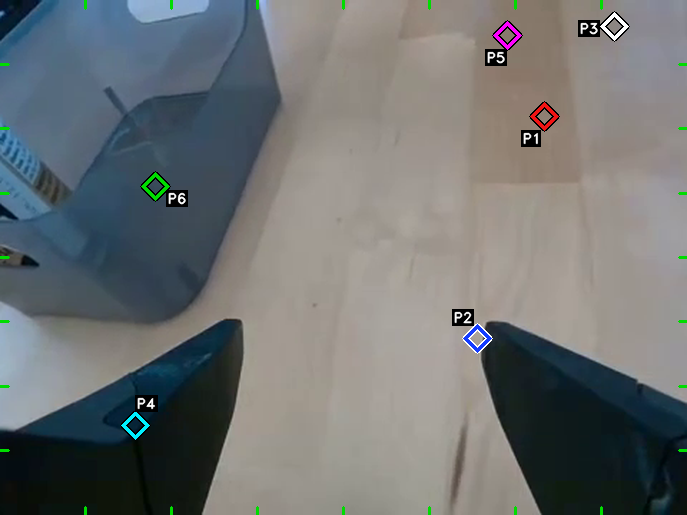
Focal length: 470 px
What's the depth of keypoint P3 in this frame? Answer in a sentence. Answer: Seen from the camera, keypoint P3 lies at a depth of 0.267 m.
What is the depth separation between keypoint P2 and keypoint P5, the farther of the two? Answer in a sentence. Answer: From the viewpoint, keypoint P5 is farther than keypoint P2 by approximately 0.108 m.
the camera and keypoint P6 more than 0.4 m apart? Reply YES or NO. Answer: NO.
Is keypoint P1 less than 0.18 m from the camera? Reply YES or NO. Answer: NO.
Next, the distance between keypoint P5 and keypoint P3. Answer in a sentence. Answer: distance from keypoint P5 to keypoint P3 is roughly 0.055 m
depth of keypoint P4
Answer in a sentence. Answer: The range from the camera to keypoint P4 is 0.060 m.
